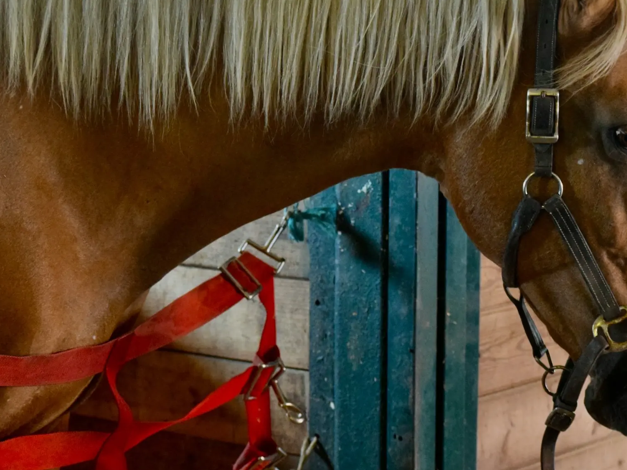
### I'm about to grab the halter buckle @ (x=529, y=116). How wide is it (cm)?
3.5 cm

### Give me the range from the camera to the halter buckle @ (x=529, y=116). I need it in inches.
52.9 in

